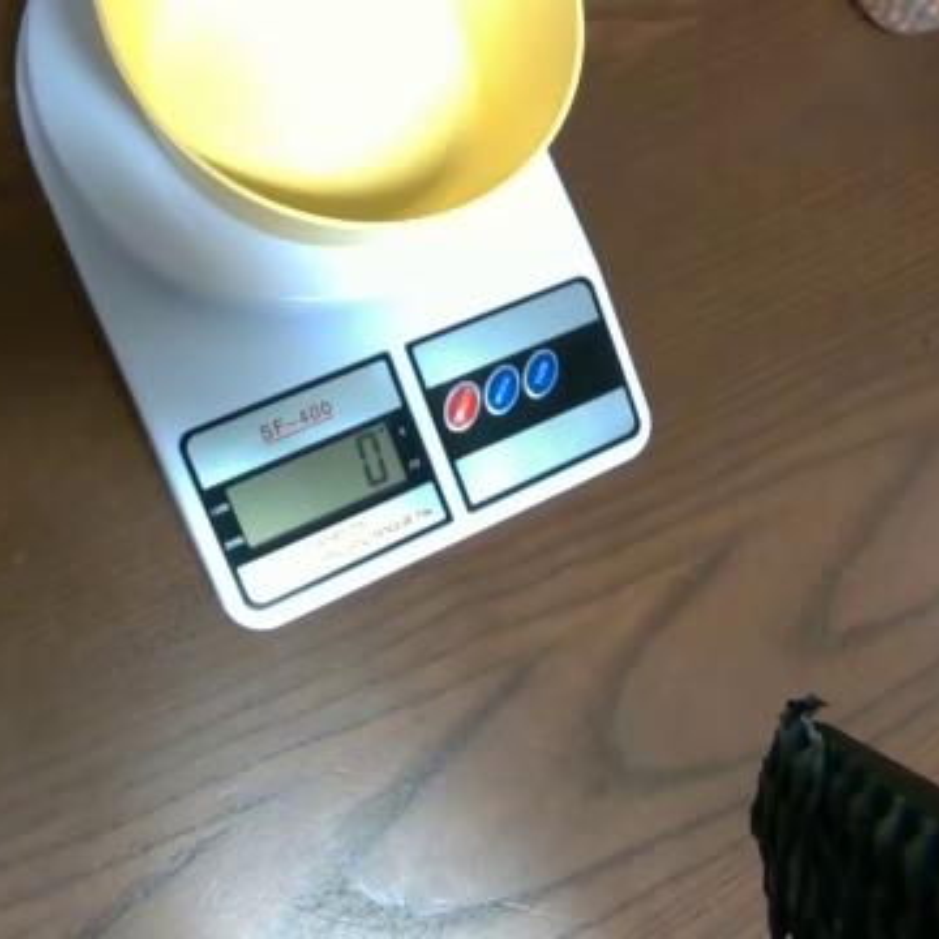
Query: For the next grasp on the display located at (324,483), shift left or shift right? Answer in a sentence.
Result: Horizontally, the display located at (324,483) is offset from the gripper to the left.
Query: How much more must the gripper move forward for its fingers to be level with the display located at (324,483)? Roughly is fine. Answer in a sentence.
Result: Along the gripper's pointing direction, the display located at (324,483) lies ahead of the fingertips by 15 cm.
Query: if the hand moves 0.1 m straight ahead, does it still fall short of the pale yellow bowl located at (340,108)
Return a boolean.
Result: True
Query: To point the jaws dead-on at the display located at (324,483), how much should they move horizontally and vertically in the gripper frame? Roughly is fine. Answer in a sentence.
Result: In the end effector's frame, pointing the fingers straight at the display located at (324,483) calls for a shift of 1 cm left and 4 cm down.
